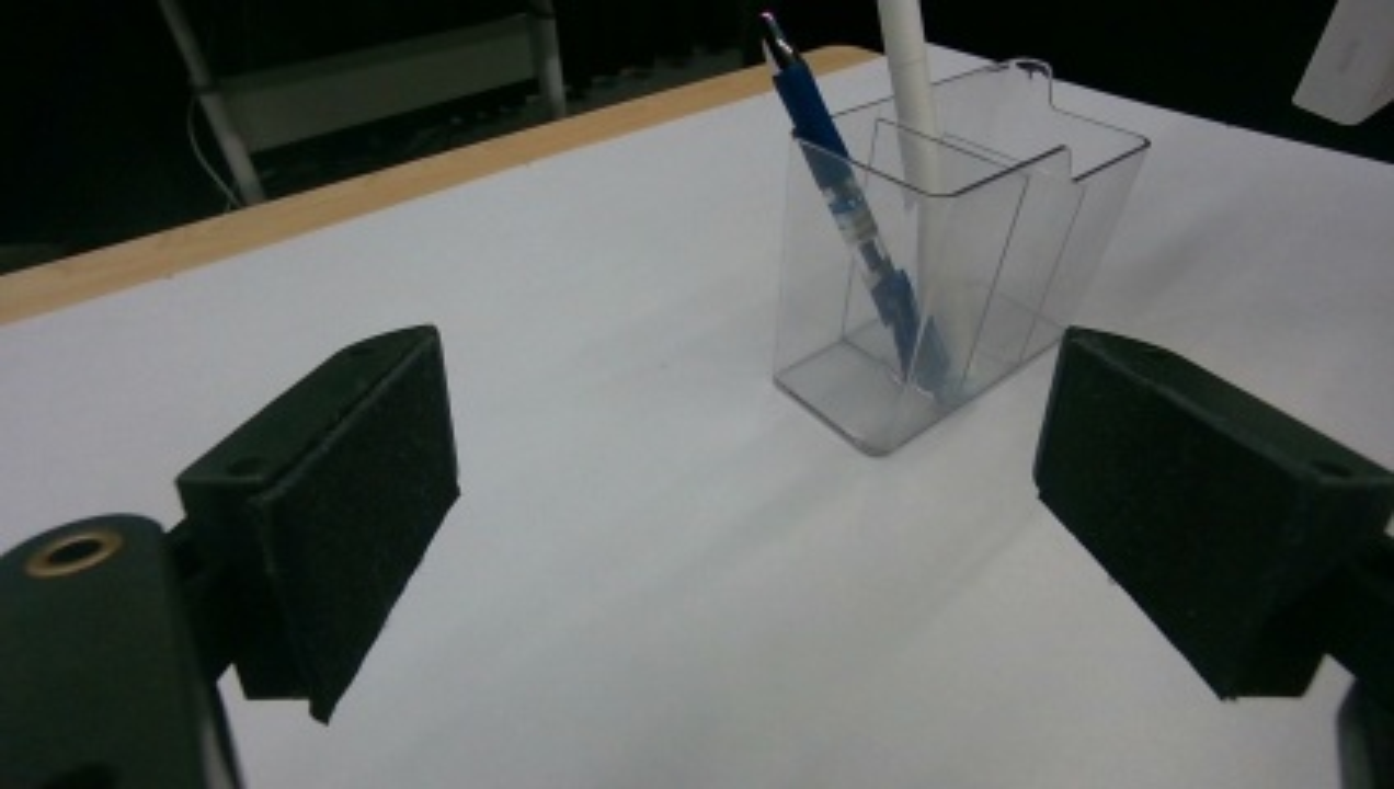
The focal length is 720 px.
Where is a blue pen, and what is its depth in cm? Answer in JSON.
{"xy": [882, 277], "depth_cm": 21.9}
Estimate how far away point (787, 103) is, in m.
0.22
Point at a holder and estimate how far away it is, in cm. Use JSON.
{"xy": [994, 235], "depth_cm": 21.7}
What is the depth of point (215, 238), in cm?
42.8
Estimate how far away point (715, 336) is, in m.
0.32
